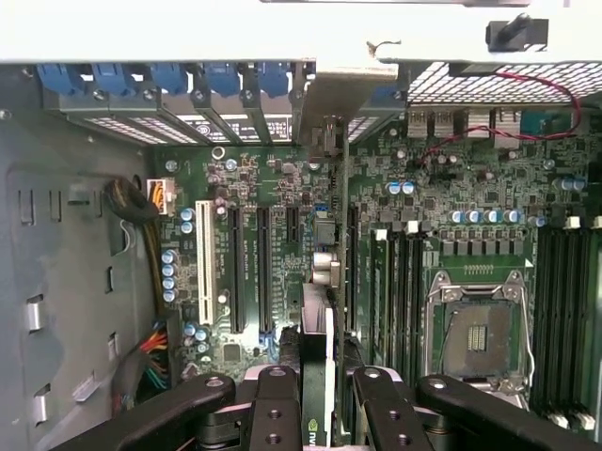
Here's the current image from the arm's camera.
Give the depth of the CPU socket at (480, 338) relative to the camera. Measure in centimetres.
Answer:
27.5 centimetres
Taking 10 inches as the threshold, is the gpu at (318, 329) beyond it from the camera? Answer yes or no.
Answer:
no
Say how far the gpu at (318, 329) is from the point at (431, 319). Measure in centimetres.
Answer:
17.1 centimetres
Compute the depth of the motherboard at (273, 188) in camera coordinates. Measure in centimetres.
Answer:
26.3 centimetres
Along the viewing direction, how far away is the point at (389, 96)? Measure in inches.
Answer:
6.0 inches
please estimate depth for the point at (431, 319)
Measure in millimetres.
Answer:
272 millimetres
